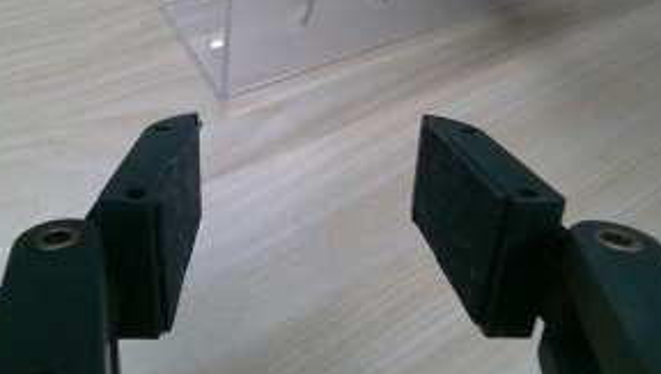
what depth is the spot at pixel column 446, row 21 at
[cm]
The depth is 24.2 centimeters.

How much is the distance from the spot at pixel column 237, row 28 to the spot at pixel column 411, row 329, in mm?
I'd say 112 millimeters.

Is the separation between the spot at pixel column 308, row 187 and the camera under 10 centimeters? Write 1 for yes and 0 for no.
0

